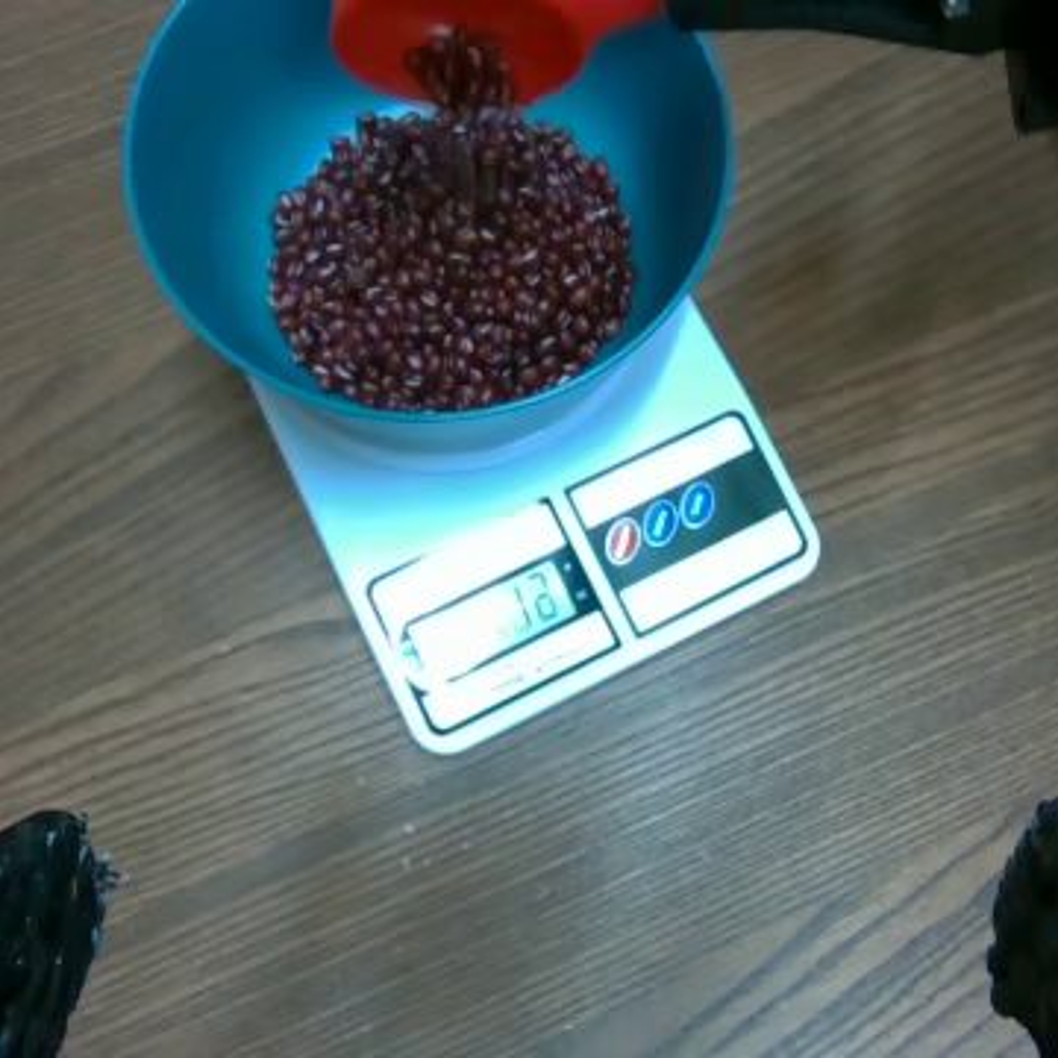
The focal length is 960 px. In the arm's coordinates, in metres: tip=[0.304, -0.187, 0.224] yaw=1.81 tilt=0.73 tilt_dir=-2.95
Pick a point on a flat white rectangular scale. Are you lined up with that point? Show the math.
Flat white rectangular scale: at (621, 574)
Going straight down, the gripper lands at: (529, 819)
Gap right in the image: about 0.029 m
Gap up in the image: about 0.078 m
Image right, in the arm's axes = (cos(yaw), sin(yaw)) = (cos(1.81), sin(1.81)) = (-0.237, 0.972)
Image up, in the arm's axes = (-sin(yaw), cos(yaw)) = (-0.972, -0.237)
Move = gap right * image right + gap up * image up = 0.029 * (-0.237, 0.972) + 0.078 * (-0.972, -0.237) = (-0.083, 0.010) m
Target = tip + move = (0.304, -0.187) + (-0.083, 0.010) = (0.221, -0.177) m
Distance to move = sqrt((-0.083)^2 + 0.010^2) = 0.084 m
Lined up (within 0.02 m)? 0.084 >= 0.02, so no
